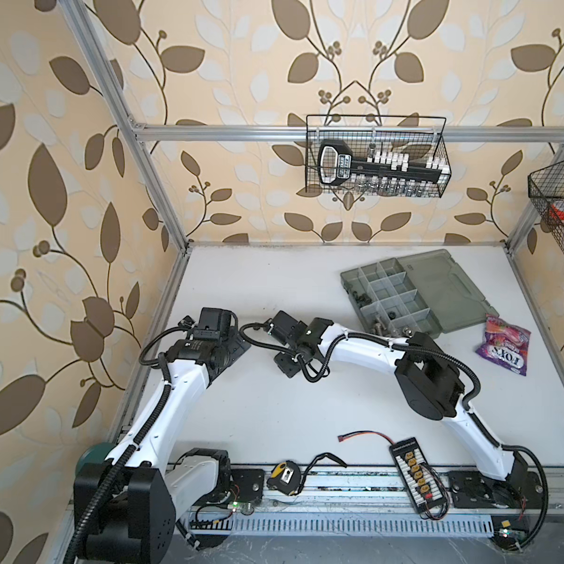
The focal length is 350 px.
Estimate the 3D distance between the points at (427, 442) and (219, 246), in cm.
89.5
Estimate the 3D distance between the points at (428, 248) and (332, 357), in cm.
70.8
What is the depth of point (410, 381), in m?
0.540
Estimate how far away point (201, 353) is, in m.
0.577
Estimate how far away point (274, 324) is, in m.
0.744
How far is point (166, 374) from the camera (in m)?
0.527
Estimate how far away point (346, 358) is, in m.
0.644
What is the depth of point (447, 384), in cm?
58.5
